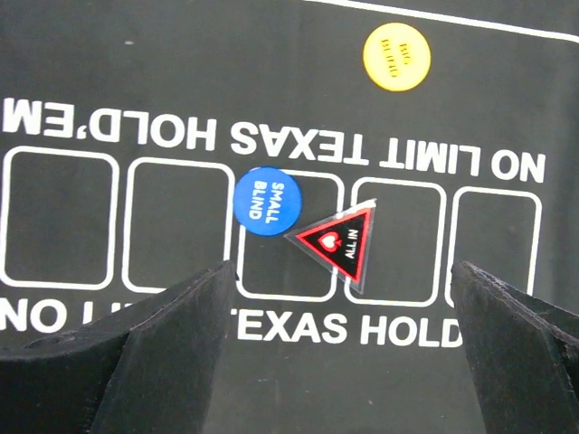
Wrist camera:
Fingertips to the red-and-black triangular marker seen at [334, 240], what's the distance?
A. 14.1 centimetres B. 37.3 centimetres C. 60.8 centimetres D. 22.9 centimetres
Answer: A
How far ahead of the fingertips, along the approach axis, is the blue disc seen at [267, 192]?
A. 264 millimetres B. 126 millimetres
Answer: B
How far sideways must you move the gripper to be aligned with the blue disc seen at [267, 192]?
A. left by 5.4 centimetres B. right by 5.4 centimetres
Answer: A
